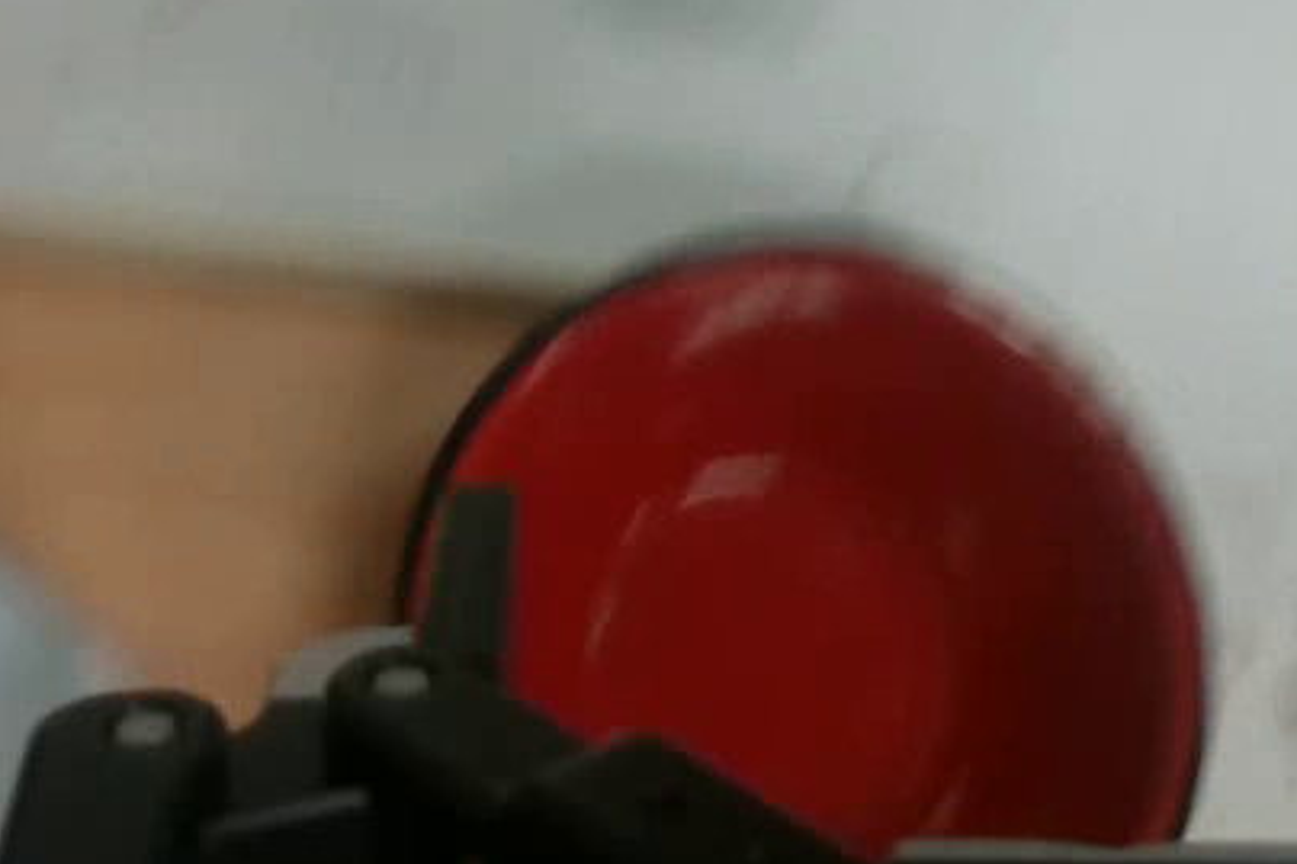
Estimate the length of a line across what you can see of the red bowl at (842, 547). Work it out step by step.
Real size ≈ 14.8 cm
Edge pixels: (485, 388), (1201, 696)
Size in the image = √((1201 − 485)² + (696 − 388)²) = 779 px
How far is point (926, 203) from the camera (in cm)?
46.8
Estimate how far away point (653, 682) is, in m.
0.414
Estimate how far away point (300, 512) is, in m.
0.434
